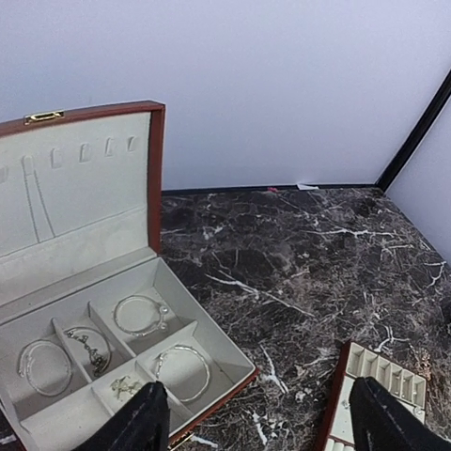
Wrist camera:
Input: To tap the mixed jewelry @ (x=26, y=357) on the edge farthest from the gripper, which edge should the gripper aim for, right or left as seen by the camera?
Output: Left
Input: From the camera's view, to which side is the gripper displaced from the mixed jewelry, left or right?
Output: Right
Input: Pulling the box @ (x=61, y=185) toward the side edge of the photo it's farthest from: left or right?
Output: Right
